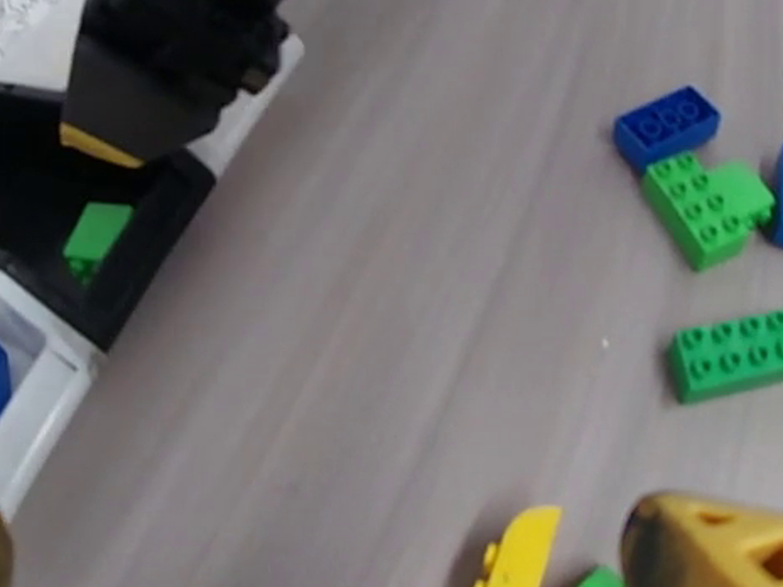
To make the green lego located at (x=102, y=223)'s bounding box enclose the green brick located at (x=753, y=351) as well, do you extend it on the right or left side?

Right

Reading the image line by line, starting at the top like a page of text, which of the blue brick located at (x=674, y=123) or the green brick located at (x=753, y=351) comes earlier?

The blue brick

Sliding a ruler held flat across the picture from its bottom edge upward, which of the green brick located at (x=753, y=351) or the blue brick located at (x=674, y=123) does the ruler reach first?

The green brick

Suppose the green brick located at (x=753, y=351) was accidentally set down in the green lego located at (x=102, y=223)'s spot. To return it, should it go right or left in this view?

Right

